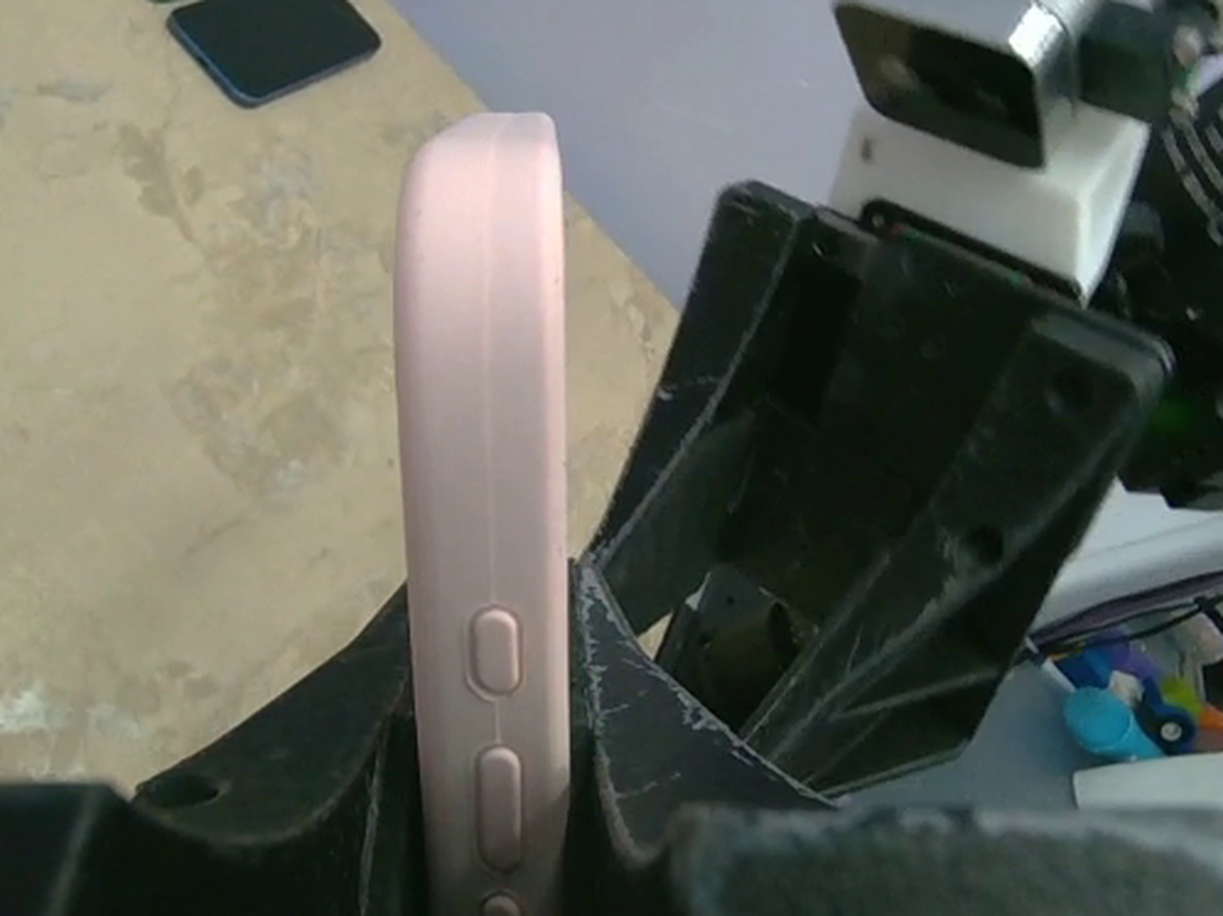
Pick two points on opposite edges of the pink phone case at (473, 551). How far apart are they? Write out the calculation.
Real size ≈ 1.2 cm
Opposite edges: (409, 552), (563, 550)
Size in pixels = √((563 − 409)² + (552 − 550)²) = 154 px
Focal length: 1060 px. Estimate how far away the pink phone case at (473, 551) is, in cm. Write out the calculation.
Depth = focal length × real size / size in pixels = 1060 × 1.2 / 154 = 8.3 cm
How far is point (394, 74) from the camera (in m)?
0.727
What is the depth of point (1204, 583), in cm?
76.8
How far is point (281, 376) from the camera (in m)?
0.537
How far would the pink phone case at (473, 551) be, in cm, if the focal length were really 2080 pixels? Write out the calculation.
Depth = focal length × real size / size in pixels = 2080 × 1.2 / 154 = 16.2 cm
